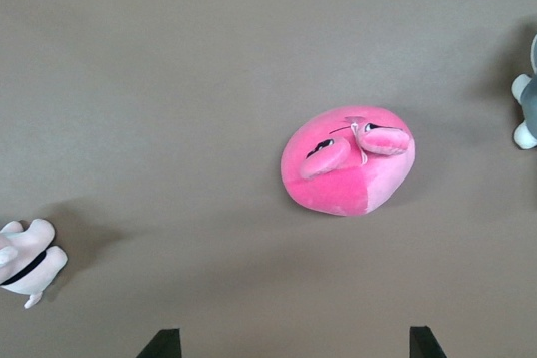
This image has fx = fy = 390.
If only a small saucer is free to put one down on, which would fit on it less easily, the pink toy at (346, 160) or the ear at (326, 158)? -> The pink toy
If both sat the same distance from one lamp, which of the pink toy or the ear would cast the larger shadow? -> The pink toy
